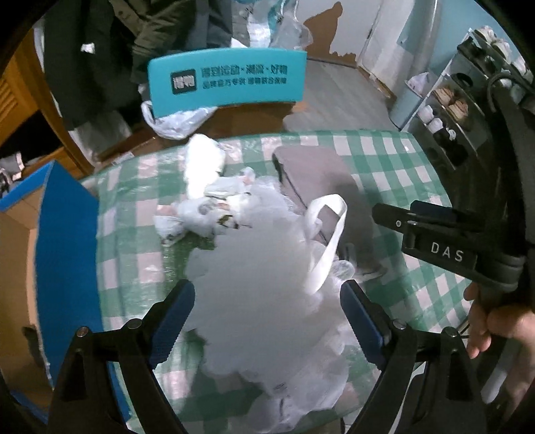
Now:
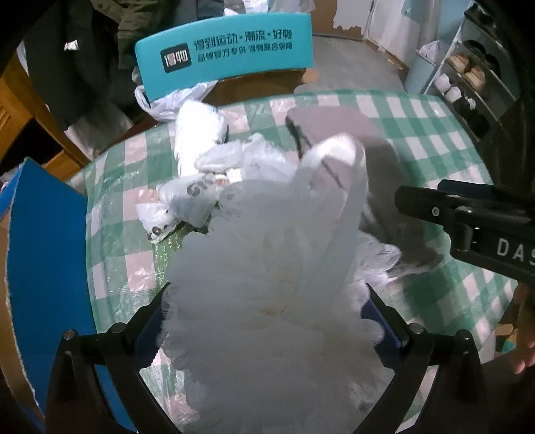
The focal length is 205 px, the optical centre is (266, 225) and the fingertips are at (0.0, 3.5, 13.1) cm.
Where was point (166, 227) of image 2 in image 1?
[179, 235]
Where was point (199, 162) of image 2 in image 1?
[206, 189]
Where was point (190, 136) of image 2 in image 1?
[198, 166]
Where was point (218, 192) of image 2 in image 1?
[221, 213]
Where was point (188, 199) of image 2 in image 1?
[198, 217]
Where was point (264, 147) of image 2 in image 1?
[254, 178]
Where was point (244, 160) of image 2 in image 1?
[240, 189]
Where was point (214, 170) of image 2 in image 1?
[217, 196]
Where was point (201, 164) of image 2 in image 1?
[208, 191]
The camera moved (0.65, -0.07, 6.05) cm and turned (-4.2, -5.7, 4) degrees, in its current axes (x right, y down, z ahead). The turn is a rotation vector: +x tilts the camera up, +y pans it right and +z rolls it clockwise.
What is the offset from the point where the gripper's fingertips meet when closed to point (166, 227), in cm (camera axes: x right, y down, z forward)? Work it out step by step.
Same point in image 1: (179, 235)
Lens distortion: small
With the camera's turn undone = (179, 235) rotated by (4.2, 5.7, -4) degrees = (203, 225)
Shift in x = 203 - 166 = 37 px
Pixels from centre = 203 - 266 = -63 px
Depth = (focal length * move right - pixels from centre * move ahead) / shift = (205 * 0.65 - (-63) * 6.05) / 37 = (133.25 - (-381.15)) / 37 = 514.4 / 37 = 13.9 cm
Right of the camera ~ -7.4 cm
Down from the camera ~ 0.2 cm
Offset = (right, down, depth) - fingertips = (-7.4, 0.2, 13.9) - (0.0, 3.5, 13.1) = (-7.4, -3.3, 0.8) cm
If I closed now, would that point be between the fingertips? no
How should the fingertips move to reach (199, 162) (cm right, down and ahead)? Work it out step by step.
Same point in image 1: (206, 189)
Lens distortion: small
With the camera's turn undone = (206, 189) rotated by (4.2, 5.7, -4) degrees = (224, 178)
Shift in x = 224 - 199 = 25 px
Pixels from centre = 224 - 266 = -42 px
Depth = (focal length * move right - pixels from centre * move ahead) / shift = (205 * 0.65 - (-42) * 6.05) / 25 = (133.25 - (-254.1)) / 25 = 387.35 / 25 = 15.5 cm
Right of the camera ~ -5.4 cm
Down from the camera ~ -5.1 cm
Offset = (right, down, depth) - fingertips = (-5.4, -5.1, 15.5) - (0.0, 3.5, 13.1) = (-5.4, -8.6, 2.4) cm
If I closed now, would that point be between the fingertips? no
